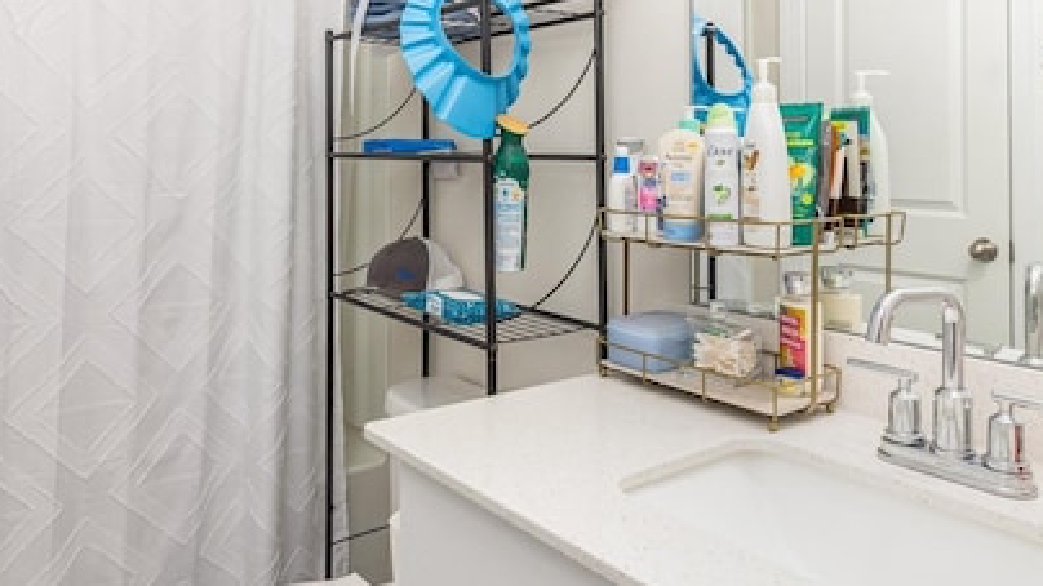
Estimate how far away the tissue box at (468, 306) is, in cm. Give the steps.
Endpoints: (409, 307), (521, 307)
Actual size ≈ 20.1 cm
Apparent size = 521 - 409 = 112 px
Focal length ≈ 820 px
Depth = focal length * actual size / apparent size = 820 * 20.1 / 112 = 147.2 cm
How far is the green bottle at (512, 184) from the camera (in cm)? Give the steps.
Endpoints: (511, 116), (511, 273)
Actual size ≈ 25.6 cm
Apparent size = 273 - 116 = 157 px
Depth = focal length * actual size / apparent size = 820 * 25.6 / 157 = 133.7 cm
